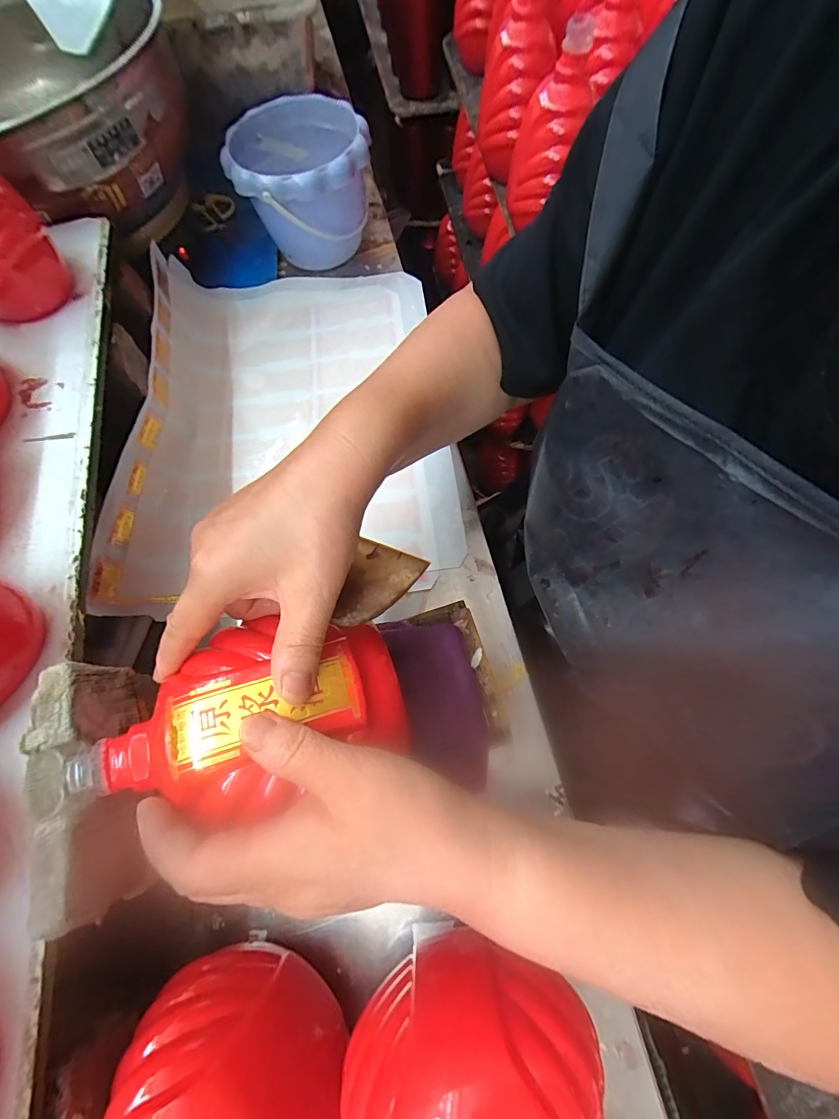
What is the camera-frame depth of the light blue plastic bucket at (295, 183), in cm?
50.6
